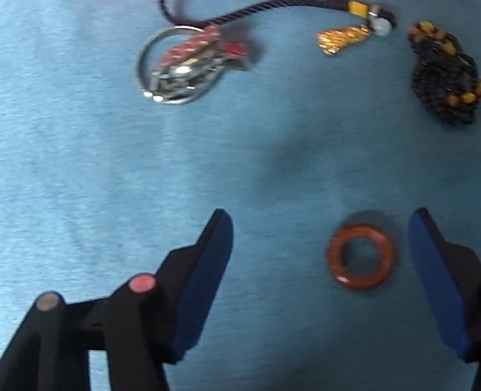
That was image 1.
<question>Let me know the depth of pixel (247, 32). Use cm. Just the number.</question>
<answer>17.7</answer>
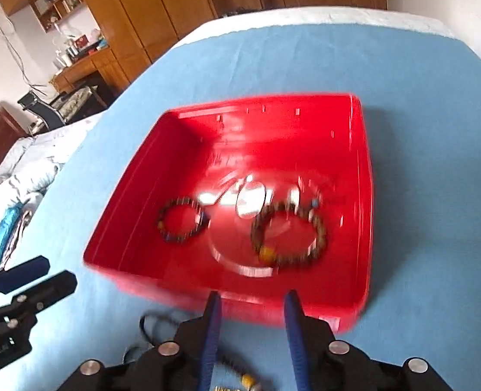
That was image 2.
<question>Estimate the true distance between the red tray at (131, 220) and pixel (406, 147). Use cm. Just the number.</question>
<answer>33.7</answer>
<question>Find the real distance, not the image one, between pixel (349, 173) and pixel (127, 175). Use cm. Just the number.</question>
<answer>24.4</answer>
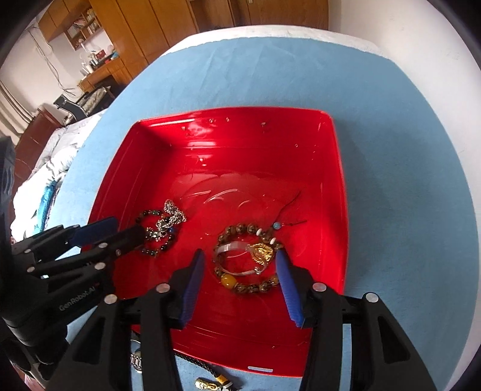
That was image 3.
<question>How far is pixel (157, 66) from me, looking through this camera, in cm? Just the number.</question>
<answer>47.0</answer>
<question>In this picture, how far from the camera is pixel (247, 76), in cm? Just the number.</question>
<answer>31.7</answer>
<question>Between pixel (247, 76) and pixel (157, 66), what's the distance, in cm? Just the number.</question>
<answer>41.0</answer>
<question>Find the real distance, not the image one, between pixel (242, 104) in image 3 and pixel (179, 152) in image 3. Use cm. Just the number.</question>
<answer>13.2</answer>
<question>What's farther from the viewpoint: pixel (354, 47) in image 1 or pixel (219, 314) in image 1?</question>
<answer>pixel (354, 47) in image 1</answer>
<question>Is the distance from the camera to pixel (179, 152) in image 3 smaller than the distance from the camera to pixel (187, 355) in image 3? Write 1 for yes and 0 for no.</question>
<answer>0</answer>
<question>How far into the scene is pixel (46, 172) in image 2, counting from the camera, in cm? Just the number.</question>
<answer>112.1</answer>
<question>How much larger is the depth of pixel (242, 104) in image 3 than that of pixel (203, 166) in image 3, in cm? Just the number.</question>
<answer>4.1</answer>
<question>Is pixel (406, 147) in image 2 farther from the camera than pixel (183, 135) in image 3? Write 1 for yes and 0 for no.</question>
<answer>1</answer>
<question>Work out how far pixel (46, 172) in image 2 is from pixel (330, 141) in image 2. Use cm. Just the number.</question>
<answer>138.7</answer>
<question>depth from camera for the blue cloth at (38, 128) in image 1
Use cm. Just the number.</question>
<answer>17.8</answer>
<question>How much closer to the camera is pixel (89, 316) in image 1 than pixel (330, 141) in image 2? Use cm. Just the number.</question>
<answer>23.0</answer>
